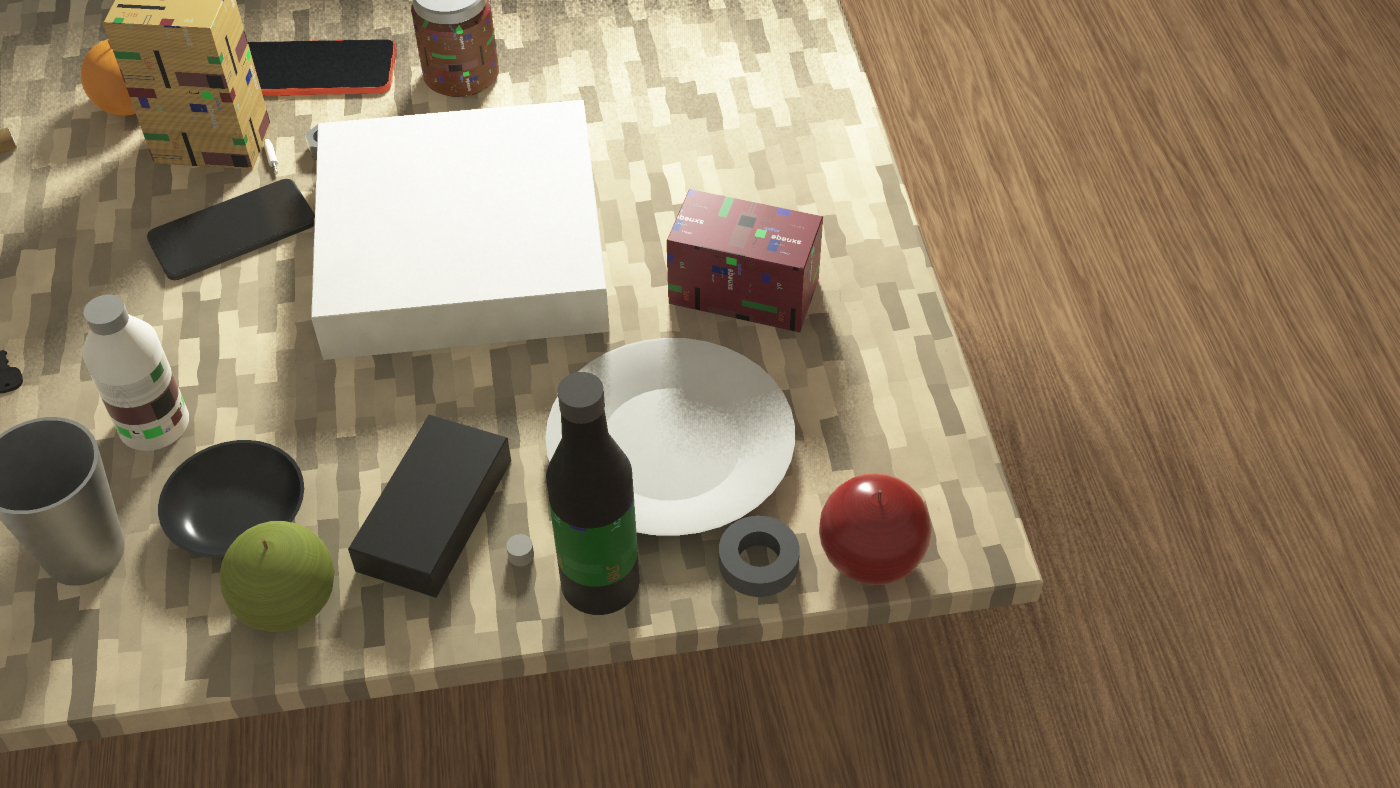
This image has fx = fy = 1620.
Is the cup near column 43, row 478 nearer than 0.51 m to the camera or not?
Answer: No.
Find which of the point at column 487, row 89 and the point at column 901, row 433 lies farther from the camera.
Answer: point at column 487, row 89
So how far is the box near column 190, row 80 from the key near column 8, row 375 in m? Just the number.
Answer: 0.30
